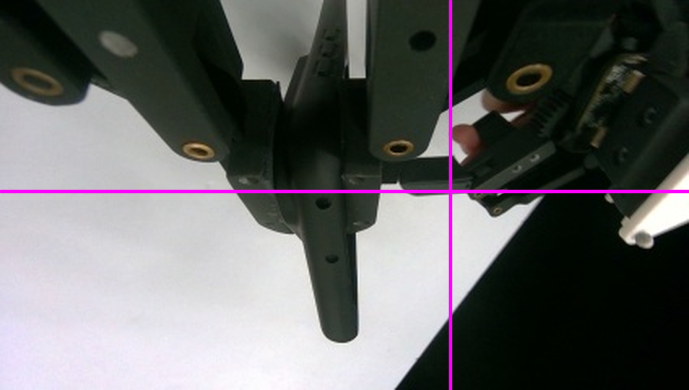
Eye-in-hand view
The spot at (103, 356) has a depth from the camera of 0.264m.
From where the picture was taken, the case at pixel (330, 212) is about 0.088m away.
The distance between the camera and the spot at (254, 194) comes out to 0.085m.
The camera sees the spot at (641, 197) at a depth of 0.165m.
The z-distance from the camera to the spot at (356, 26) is 0.247m.
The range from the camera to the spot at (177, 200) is 0.240m.
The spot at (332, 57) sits 0.098m from the camera.
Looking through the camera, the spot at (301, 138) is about 0.080m away.
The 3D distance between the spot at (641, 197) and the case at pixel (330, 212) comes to 0.162m.
